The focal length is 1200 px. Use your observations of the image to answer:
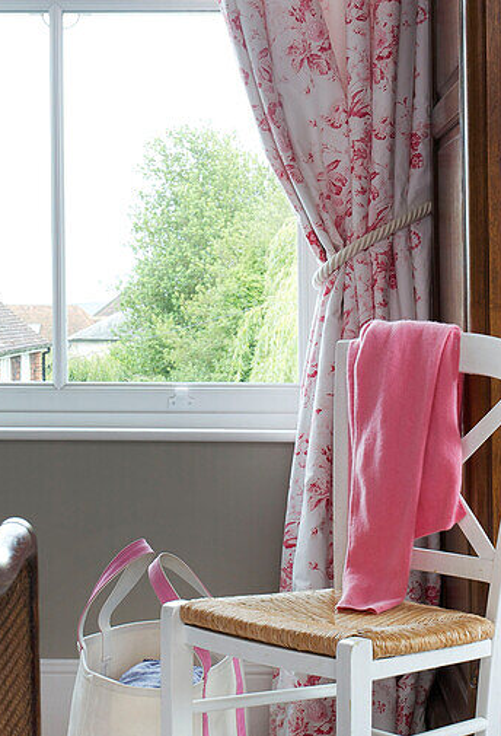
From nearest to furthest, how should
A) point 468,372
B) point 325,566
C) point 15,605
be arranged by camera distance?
1. point 15,605
2. point 468,372
3. point 325,566

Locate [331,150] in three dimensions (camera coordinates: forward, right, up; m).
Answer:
(2.59, 0.17, 0.47)

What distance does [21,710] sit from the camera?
1.18 metres

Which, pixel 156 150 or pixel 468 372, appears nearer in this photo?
pixel 468 372

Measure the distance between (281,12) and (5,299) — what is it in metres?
0.93

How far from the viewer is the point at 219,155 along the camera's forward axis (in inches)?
111

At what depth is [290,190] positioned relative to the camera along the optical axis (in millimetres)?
2632

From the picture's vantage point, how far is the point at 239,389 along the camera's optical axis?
2.84 meters

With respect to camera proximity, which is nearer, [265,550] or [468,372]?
[468,372]

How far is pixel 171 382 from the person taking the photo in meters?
2.85

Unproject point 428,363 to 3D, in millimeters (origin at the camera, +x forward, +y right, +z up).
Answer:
(2098, 309, 8)

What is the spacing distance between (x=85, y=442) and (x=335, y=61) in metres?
1.02

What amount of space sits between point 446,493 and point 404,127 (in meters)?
0.91

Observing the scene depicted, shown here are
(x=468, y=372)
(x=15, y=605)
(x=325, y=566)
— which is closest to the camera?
(x=15, y=605)

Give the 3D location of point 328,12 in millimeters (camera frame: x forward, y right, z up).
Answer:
(2622, 170, 779)

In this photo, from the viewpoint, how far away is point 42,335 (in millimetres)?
2859

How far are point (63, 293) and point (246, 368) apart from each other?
0.47 meters

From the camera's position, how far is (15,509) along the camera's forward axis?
278 cm

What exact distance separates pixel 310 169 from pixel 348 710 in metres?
1.27

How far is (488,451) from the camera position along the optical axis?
2.17m

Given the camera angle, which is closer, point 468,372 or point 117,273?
point 468,372

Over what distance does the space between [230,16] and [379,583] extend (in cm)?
128

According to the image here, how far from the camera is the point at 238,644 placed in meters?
1.93
